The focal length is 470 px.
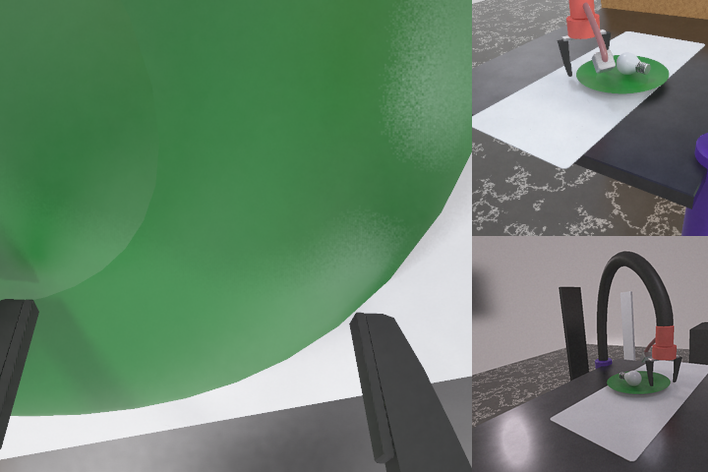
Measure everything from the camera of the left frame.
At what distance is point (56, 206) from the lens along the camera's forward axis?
9.6 centimetres

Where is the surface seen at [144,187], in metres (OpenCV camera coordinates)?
(-0.018, -0.010, 0.092)

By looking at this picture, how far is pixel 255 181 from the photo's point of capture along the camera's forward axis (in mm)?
82

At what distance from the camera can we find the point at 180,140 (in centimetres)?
8.1

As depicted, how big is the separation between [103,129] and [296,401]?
0.140 m

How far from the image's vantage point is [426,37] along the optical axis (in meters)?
0.057

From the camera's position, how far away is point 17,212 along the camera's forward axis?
0.319 ft

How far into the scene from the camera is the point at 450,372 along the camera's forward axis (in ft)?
0.532

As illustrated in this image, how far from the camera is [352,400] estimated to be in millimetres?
185

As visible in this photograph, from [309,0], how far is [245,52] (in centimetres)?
1.1

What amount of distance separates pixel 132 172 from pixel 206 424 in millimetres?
154

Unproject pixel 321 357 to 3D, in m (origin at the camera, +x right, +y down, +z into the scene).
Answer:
(0.028, 0.040, 0.155)

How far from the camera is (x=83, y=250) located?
10.7 centimetres

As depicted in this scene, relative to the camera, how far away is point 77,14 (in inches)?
2.59

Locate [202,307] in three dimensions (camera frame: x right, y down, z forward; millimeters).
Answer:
(-8, 17, 111)

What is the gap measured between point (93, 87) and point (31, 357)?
0.302ft
